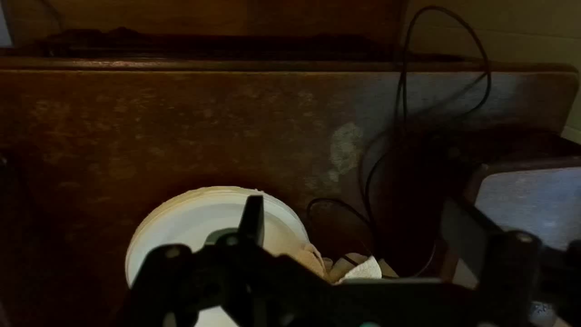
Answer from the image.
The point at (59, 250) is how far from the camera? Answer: 46.1 centimeters
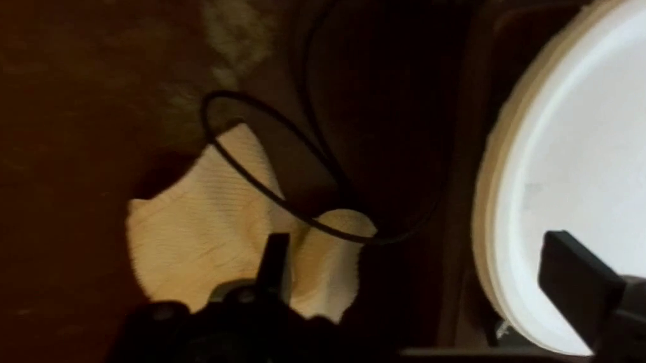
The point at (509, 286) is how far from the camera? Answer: 29.2 centimeters
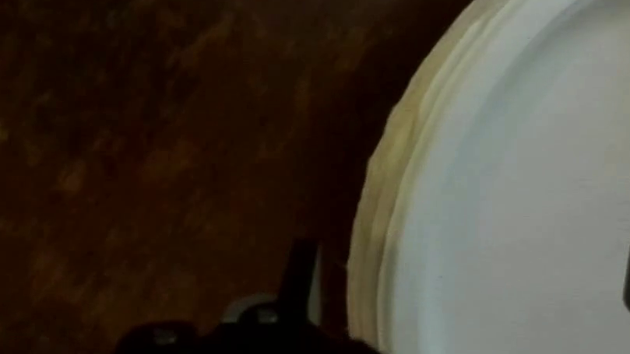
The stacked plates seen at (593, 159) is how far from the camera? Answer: 23.0 centimeters
